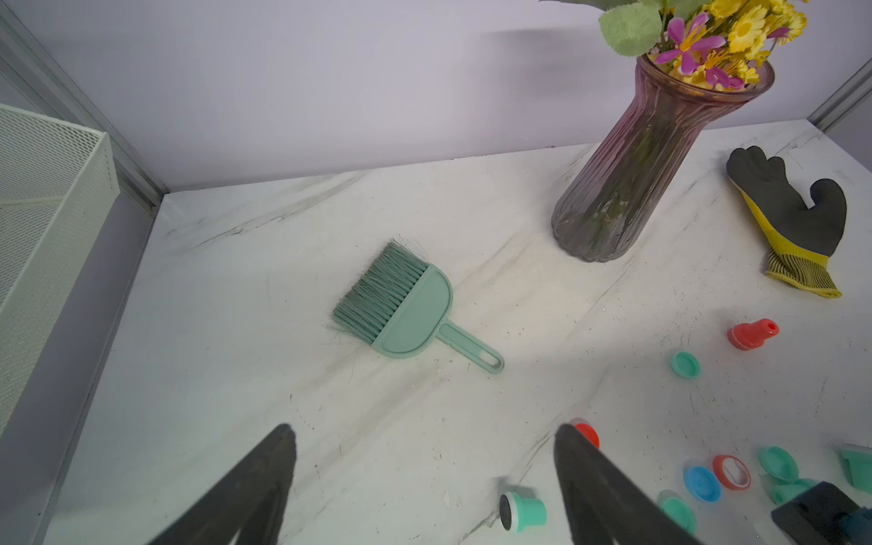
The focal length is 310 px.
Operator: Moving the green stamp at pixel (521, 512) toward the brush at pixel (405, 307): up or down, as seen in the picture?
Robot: Up
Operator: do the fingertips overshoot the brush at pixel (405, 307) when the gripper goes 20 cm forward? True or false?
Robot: False
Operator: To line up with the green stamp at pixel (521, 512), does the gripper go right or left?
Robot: Right
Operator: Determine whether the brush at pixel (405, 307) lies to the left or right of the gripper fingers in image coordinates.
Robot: Left
